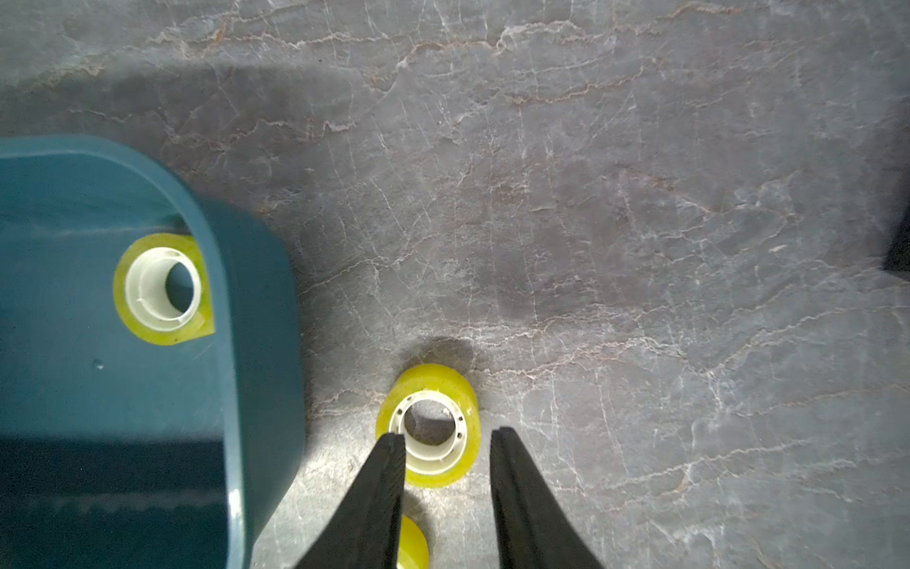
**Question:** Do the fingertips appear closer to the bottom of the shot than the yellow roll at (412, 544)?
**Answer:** No.

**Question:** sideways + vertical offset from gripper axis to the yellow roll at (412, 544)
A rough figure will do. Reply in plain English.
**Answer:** You'd move 2 cm to the left and 9 cm down.

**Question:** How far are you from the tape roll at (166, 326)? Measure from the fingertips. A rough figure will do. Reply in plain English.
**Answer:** 14 cm.

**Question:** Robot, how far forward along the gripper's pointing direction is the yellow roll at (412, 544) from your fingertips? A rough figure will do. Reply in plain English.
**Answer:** Close to 2 cm.

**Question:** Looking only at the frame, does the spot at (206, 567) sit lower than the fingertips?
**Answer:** Yes.

